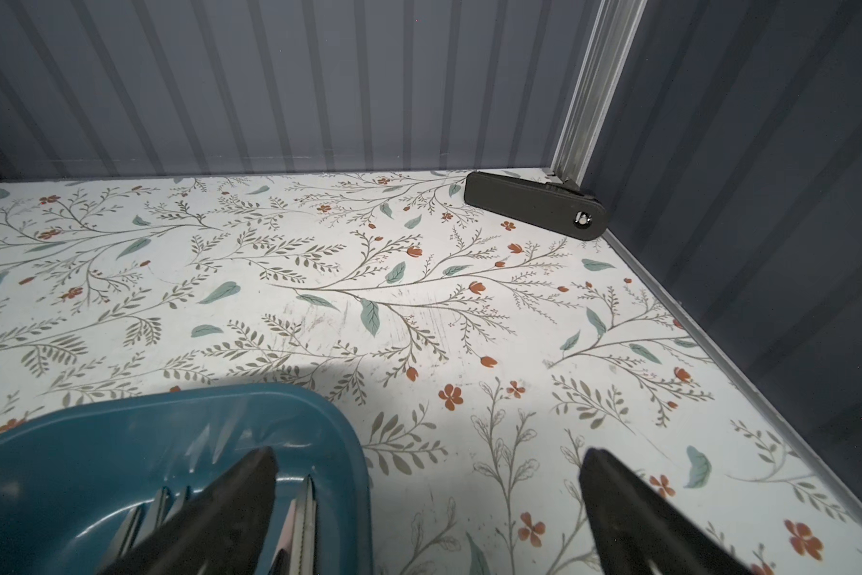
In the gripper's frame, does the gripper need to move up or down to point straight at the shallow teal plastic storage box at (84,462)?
To aim directly at the shallow teal plastic storage box at (84,462), the end effector must shift, in its own frame, down.
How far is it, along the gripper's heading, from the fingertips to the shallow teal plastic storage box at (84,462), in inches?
The shallow teal plastic storage box at (84,462): 1.1 in.
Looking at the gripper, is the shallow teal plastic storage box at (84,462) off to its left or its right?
Left, I think.
